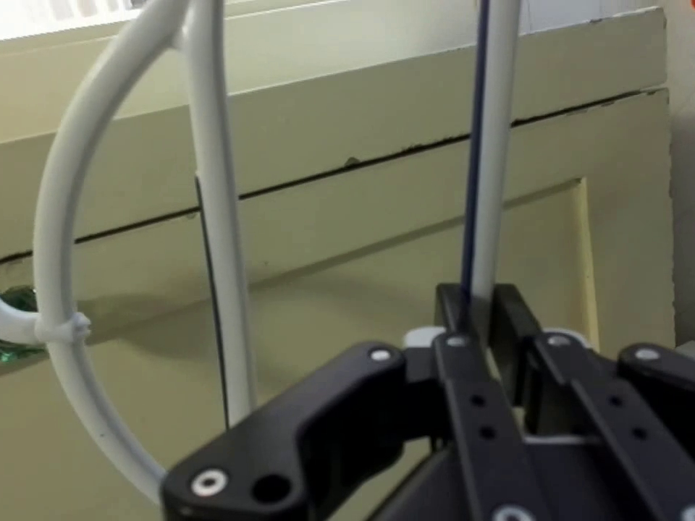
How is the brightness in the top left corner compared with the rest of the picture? The top left corner is much brighter and looks washed out.
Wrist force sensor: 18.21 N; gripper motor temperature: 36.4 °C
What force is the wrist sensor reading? 18.21 N
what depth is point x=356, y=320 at The estimated depth of point x=356, y=320 from the camera is 29.4 centimeters.
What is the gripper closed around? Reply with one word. Bar
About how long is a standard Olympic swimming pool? An Olympic swimming pool is 50 metres long.
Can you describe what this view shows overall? A black gripper reaches in from the bottom of the view, with its jaws around a white upright bar. More white bars, one of them curved, stand on the left. Behind them is a yellowish-beige panelled surface with a dark gap running across it, and a bright area shows in the top left corner.
